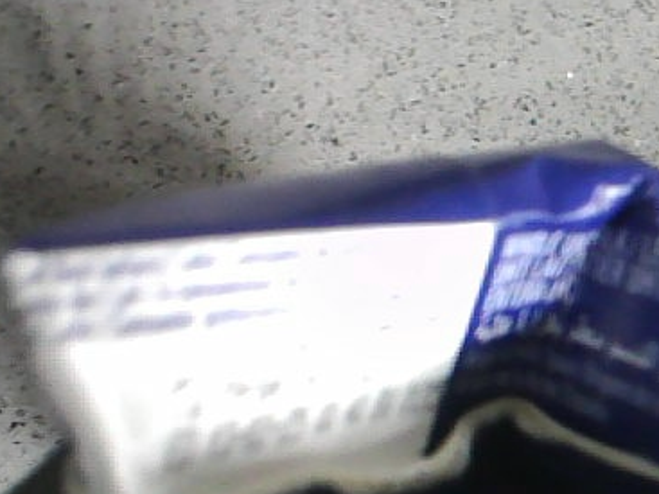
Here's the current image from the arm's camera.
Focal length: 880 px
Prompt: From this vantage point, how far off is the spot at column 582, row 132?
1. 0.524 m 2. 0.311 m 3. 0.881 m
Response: 2

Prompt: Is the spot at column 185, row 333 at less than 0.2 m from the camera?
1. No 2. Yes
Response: 2

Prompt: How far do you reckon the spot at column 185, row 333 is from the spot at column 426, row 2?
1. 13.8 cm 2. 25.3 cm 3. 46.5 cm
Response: 2

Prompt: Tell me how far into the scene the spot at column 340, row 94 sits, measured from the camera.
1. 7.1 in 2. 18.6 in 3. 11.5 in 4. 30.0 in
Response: 3

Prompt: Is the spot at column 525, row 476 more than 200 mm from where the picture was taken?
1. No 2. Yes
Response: 1

